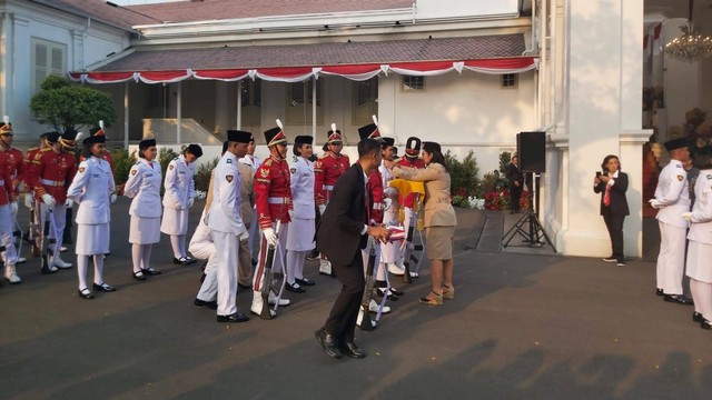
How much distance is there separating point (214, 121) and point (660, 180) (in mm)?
21944

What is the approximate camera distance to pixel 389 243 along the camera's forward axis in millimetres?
7457

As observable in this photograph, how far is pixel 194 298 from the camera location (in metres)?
7.10

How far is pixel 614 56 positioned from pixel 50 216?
9588 millimetres

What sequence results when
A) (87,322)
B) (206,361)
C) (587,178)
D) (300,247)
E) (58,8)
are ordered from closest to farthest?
(206,361) < (87,322) < (300,247) < (587,178) < (58,8)

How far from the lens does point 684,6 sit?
16672 mm

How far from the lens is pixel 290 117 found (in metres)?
24.8

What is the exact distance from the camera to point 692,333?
5852mm

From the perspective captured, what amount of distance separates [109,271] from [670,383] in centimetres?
747

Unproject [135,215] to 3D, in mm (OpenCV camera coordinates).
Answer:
(-3220, 219, 8234)

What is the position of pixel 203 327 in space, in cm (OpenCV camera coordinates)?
(-160, 133, 591)

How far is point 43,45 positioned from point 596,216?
67.6ft

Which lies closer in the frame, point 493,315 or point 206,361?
point 206,361

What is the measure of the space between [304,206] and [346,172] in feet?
8.34

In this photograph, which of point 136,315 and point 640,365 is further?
point 136,315

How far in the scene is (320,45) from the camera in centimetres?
2341

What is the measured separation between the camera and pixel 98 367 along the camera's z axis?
4.79 metres

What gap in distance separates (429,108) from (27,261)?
46.4 ft

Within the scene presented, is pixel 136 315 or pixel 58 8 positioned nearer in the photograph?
pixel 136 315

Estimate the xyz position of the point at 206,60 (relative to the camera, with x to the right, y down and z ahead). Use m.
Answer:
(-5.96, -5.56, 22.48)

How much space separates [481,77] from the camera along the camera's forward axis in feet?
64.3

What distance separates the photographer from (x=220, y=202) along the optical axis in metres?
6.02

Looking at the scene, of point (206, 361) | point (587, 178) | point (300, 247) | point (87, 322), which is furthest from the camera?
point (587, 178)
